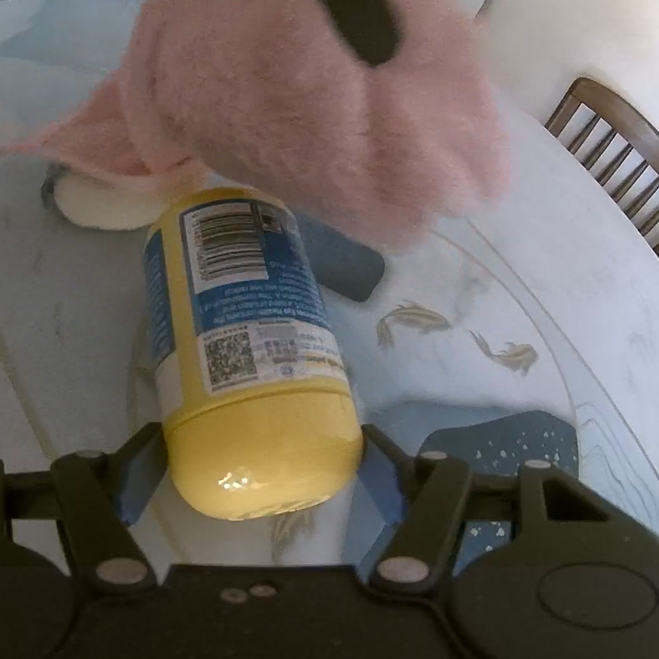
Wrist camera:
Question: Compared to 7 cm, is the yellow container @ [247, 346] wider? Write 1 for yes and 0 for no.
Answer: 0

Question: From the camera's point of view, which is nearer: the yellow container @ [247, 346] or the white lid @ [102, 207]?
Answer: yellow container

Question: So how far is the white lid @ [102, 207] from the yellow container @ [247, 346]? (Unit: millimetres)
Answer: 128

